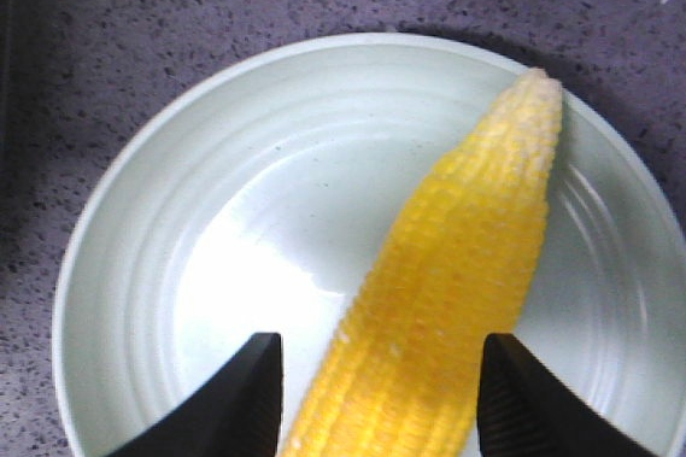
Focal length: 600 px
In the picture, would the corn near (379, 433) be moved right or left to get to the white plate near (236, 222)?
left
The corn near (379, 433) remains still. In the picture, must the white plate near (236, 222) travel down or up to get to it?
down
